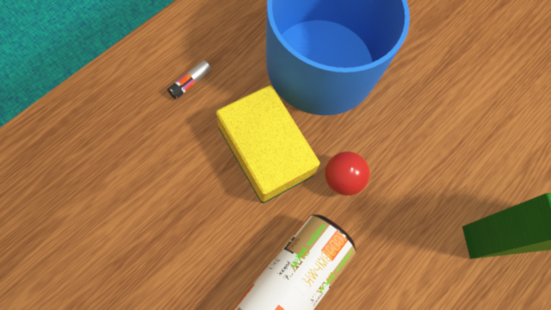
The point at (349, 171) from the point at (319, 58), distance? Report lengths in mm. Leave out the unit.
149

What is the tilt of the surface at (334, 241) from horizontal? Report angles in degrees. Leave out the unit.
9

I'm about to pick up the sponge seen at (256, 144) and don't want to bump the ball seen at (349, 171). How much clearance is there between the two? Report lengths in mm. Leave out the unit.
8

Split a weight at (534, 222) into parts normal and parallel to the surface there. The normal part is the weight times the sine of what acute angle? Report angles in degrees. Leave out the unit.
0

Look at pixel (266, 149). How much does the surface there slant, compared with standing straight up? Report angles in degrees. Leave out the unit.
90

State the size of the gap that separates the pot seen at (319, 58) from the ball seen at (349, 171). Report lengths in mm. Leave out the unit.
49

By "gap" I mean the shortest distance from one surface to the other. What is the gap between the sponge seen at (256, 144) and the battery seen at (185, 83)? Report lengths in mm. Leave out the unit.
50

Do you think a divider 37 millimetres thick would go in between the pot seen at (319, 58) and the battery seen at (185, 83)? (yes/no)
Yes

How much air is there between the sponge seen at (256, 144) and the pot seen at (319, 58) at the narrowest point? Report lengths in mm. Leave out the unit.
11

